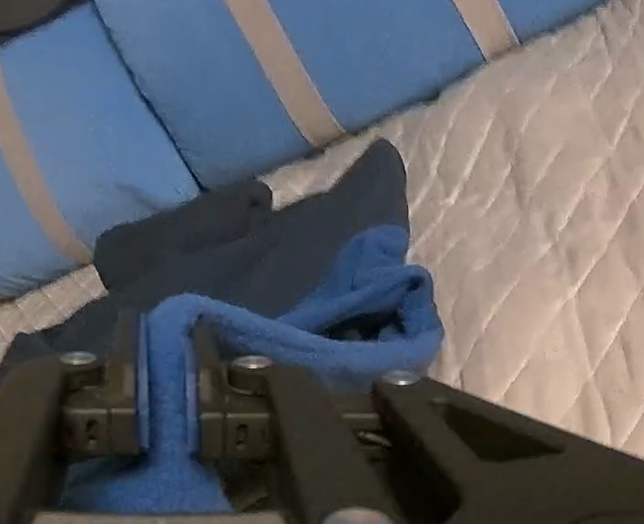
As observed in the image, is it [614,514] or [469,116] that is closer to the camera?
[614,514]

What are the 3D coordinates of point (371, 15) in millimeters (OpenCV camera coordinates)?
(62, -269, 724)

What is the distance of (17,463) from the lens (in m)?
0.071

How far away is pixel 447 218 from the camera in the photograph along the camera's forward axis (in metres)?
0.634

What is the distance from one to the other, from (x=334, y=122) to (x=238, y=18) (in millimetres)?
168

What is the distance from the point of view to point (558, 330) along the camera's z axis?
1.512 ft

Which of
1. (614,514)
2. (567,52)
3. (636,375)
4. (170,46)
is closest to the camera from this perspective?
(614,514)

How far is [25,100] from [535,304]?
72.1 cm

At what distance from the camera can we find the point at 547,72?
2.126 feet

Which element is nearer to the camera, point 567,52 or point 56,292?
point 567,52

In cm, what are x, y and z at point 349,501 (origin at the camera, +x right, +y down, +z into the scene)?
(0.4, 2.6, 7.1)

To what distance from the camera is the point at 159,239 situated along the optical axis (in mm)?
784

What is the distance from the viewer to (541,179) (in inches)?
22.70

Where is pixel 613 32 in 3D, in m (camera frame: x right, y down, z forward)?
(0.320, -0.223, 0.645)

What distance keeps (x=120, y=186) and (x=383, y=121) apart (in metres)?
0.358

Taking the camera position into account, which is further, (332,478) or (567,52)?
(567,52)

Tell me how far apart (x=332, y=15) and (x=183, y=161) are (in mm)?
289

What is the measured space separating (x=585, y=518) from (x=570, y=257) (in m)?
0.464

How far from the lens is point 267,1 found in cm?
73.7

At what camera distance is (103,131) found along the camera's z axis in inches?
33.79

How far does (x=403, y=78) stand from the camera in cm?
75.9

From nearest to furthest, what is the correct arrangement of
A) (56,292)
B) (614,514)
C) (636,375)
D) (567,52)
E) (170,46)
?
1. (614,514)
2. (636,375)
3. (567,52)
4. (170,46)
5. (56,292)

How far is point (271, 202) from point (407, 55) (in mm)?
240
